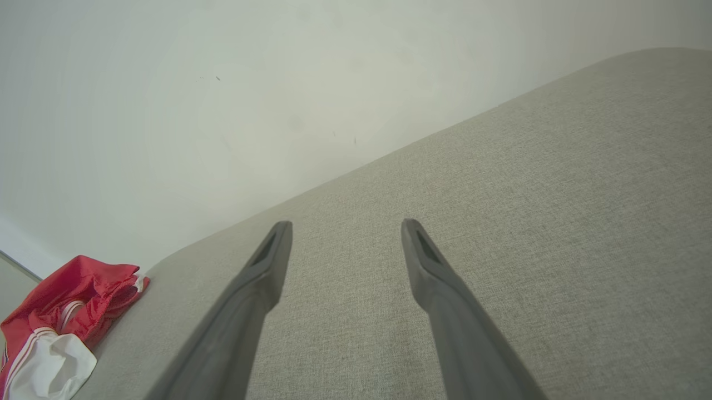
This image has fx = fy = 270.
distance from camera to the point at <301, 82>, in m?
0.542 m from the camera.
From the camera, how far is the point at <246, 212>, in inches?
Depth: 28.9 in.
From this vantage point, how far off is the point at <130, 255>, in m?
0.868 m, roughly.
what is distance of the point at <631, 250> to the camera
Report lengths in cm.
Roughly 15.7 cm.
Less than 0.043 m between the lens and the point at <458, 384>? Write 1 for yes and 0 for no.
0
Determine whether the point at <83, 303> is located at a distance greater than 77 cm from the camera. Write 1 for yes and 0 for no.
0
